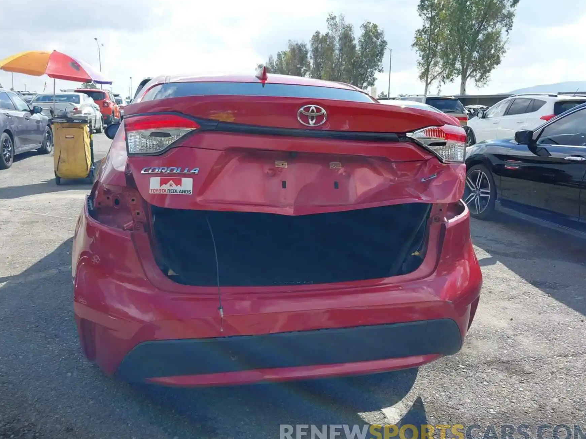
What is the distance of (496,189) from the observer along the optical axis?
6.16 m

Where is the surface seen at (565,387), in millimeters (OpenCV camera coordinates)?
(1444, 892, 2694)

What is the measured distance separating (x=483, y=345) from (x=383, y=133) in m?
1.73

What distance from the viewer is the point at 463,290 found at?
2.29m

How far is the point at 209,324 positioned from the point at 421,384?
4.42ft

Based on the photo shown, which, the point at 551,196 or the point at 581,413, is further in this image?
the point at 551,196

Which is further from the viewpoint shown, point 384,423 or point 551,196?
point 551,196

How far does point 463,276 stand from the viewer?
91.6 inches

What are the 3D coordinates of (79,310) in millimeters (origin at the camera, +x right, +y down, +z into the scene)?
(-895, 381, 2107)

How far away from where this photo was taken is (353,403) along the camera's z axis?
2519mm

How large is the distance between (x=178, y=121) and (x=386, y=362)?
4.33 ft

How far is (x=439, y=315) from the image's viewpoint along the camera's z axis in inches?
86.3

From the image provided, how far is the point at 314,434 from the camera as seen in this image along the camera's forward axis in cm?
228

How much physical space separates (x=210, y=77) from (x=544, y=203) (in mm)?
3796

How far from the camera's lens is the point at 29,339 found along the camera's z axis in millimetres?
3020

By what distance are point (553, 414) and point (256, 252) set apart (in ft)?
5.38

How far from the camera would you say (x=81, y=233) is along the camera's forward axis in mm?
2327

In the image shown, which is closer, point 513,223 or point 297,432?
point 297,432

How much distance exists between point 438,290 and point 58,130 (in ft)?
23.4

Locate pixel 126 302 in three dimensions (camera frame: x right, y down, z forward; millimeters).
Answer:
(-655, 327, 1983)

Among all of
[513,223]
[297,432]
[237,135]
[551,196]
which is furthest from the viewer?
[513,223]

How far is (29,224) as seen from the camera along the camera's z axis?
5612 mm

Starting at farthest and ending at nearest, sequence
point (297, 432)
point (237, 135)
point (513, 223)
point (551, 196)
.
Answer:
point (513, 223) → point (551, 196) → point (297, 432) → point (237, 135)
